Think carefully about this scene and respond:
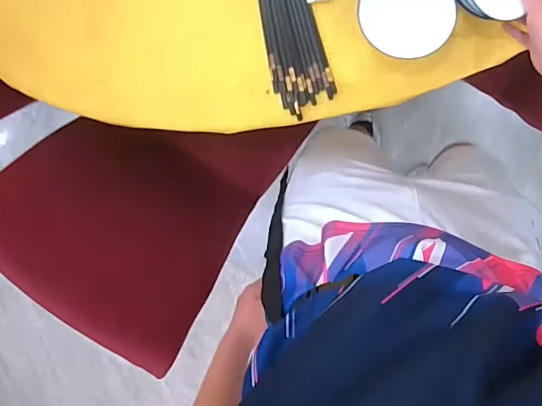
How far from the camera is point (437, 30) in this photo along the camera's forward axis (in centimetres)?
48.7

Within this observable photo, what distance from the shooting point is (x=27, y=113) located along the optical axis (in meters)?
1.506

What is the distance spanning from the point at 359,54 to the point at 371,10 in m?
0.115

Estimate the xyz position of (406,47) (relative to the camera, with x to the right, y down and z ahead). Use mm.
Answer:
(151, -186, 504)

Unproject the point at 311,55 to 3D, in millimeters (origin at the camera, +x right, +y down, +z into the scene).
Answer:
(48, -203, 608)

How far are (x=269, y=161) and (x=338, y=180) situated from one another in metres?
0.327

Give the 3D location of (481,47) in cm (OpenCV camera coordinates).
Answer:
(27.6, -22.1, 55.8)

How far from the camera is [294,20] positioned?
0.591 metres

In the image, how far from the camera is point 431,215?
1.762 feet

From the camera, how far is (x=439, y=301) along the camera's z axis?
1.152 ft

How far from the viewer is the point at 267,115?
65.0 cm

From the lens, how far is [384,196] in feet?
1.859

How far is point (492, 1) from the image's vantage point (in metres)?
0.459

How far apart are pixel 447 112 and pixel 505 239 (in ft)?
2.975

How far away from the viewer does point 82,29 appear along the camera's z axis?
664mm
